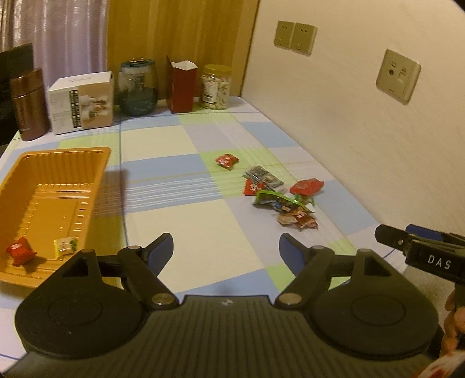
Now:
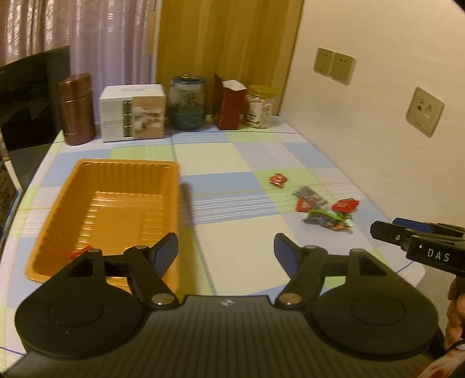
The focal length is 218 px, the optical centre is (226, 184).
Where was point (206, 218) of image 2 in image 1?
[140, 206]
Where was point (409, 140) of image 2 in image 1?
[380, 110]
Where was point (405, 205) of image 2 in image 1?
[381, 185]
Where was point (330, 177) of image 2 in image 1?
[293, 156]
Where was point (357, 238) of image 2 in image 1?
[323, 225]
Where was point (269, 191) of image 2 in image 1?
[214, 173]
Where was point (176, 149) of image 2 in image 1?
[122, 135]
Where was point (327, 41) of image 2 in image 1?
[287, 13]
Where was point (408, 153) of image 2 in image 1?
[381, 125]
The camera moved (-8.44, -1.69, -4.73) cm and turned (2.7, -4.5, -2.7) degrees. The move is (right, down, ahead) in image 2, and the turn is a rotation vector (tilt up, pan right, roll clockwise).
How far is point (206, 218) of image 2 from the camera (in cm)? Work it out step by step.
Match in image 1: (140, 206)
Lens distortion: too large to triangulate
Depth by eye ≈ 39.8 cm
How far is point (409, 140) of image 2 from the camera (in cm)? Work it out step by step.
Match in image 1: (380, 110)
Lens distortion: too large to triangulate
Depth by eye ≈ 37.2 cm
